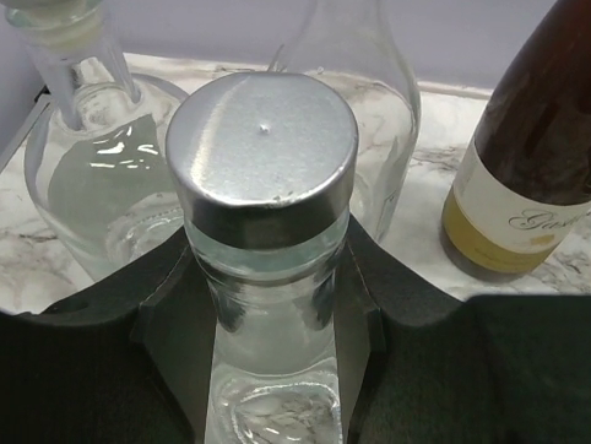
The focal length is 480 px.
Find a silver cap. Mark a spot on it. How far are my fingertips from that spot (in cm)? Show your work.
Where the fingertips would meet: at (276, 216), depth ≈ 14.9 cm
Silver cap: at (260, 142), depth ≈ 7.9 cm
Ahead = object depth - fingertip depth = 7.9 - 14.9 = -7.0 cm
Right of the fingertips ≈ 0.1 cm
Down from the fingertips ≈ -2.1 cm
Straight-line distance = sqrt(ahead^2 + right^2 + down^2) = sqrt((-7.0)^2 + 0.1^2 + (-2.1)^2) = 7.3 cm
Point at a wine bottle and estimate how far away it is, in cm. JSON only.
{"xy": [576, 101], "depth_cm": 21.1}
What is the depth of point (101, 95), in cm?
19.4
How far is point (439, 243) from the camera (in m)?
0.352
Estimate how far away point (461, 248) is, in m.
0.318
